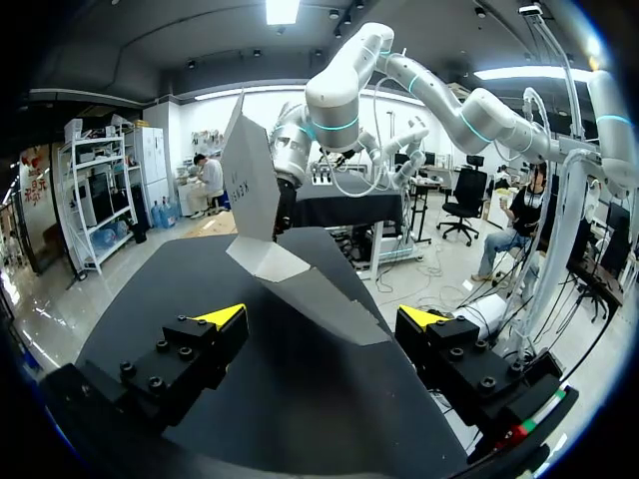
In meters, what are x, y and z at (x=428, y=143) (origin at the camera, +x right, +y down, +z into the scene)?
(3.091, -2.621, 5.113)

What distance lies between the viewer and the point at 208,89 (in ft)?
10.99

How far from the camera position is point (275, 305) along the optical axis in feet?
1.35

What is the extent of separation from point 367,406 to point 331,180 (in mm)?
1699

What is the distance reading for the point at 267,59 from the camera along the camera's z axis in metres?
3.29

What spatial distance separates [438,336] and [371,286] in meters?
1.73

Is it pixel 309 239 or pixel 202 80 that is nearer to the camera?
pixel 309 239

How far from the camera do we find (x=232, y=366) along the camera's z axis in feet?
0.87

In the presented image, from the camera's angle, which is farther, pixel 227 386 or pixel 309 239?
pixel 309 239

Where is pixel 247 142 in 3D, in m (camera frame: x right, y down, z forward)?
(-0.071, -0.088, 0.179)

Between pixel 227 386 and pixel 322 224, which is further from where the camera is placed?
pixel 322 224

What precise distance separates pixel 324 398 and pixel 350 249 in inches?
72.43

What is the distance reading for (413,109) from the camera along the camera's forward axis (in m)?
4.67

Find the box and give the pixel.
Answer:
(291, 269)

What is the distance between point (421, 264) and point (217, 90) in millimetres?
5146

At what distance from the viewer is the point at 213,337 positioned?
0.237 feet

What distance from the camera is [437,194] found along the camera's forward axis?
5228mm

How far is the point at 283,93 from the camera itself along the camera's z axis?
409.8 cm
